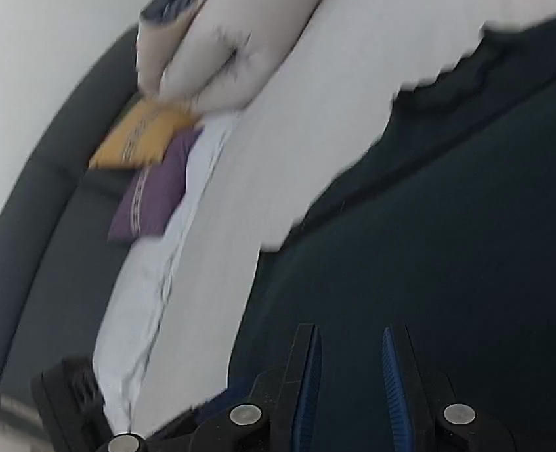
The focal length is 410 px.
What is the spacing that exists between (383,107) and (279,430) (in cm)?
35.8

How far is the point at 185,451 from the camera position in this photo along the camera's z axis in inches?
2.85

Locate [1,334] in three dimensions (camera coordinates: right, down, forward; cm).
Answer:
(-120.5, 43.3, 138.4)

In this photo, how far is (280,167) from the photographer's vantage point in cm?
59.9

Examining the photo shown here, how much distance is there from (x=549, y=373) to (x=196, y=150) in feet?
4.080

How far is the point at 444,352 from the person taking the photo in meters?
0.179

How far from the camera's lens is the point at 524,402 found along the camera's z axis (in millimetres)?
131

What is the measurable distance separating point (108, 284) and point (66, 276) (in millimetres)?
200

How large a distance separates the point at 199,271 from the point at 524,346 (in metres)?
0.719

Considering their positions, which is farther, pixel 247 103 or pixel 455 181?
pixel 247 103

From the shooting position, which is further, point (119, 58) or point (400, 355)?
point (119, 58)

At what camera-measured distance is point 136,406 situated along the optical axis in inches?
36.82

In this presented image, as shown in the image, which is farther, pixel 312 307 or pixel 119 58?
pixel 119 58

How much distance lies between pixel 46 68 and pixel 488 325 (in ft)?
8.047

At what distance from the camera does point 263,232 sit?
546mm

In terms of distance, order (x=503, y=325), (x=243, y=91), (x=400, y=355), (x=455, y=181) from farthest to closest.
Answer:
(x=243, y=91), (x=455, y=181), (x=503, y=325), (x=400, y=355)

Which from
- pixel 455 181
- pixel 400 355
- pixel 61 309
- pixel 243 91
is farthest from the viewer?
pixel 61 309

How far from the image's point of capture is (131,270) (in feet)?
4.325

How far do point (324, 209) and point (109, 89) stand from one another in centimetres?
176.1

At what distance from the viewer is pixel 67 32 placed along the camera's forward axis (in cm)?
200.2

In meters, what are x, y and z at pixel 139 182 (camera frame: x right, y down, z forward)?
(-0.494, -0.155, 1.368)

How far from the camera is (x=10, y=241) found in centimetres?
149.1

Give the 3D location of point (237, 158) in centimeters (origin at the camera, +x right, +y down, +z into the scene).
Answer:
(-9.7, -15.6, 93.1)
